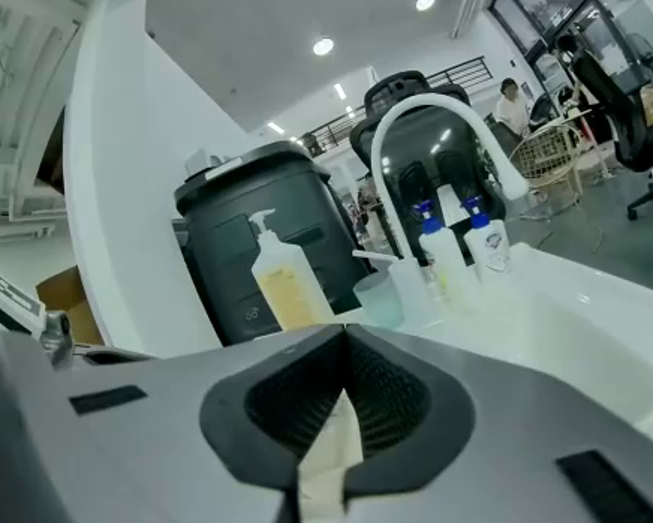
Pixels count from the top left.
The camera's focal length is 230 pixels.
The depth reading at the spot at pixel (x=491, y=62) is 3.34 meters.
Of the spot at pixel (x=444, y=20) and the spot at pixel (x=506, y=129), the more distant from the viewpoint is the spot at pixel (x=444, y=20).
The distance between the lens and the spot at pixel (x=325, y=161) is 5.78 meters.
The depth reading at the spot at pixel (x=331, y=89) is 4.85 meters.
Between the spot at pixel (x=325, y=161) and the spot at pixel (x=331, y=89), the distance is 1.98 meters.
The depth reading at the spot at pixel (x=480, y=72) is 3.72 meters.
